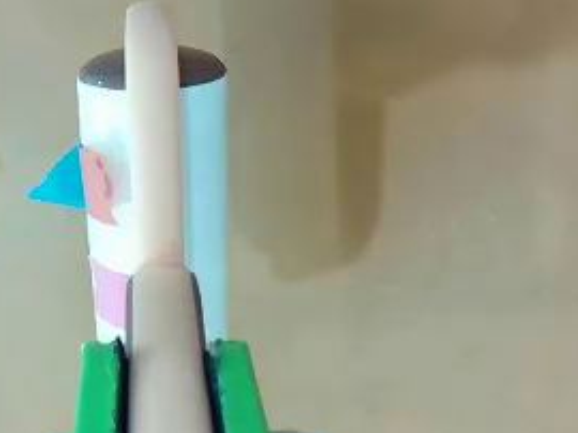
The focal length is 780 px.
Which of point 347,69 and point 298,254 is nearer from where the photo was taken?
point 347,69

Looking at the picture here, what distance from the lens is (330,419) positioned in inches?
11.70

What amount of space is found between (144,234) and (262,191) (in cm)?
11.2

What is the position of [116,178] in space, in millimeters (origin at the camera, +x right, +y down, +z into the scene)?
(-38, -8, 170)

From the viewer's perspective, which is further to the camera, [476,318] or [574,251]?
[476,318]

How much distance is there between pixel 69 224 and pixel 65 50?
0.267 ft

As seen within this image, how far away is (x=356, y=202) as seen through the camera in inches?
10.05

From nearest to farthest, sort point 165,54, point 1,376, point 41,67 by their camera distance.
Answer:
point 165,54, point 41,67, point 1,376

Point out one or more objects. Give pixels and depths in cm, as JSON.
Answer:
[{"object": "pink scrap", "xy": [101, 187], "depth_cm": 17.7}]

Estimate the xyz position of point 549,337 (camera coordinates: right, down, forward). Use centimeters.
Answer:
(8.3, 3.7, 23.5)

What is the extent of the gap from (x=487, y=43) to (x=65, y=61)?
0.17 meters

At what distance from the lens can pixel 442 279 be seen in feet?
0.82

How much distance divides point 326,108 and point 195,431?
0.472ft

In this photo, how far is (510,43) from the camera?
209 millimetres

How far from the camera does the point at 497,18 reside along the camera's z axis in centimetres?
20.8

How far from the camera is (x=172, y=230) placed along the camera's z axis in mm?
165

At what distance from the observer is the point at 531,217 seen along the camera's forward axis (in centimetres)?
22.5

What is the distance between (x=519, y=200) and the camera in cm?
22.5
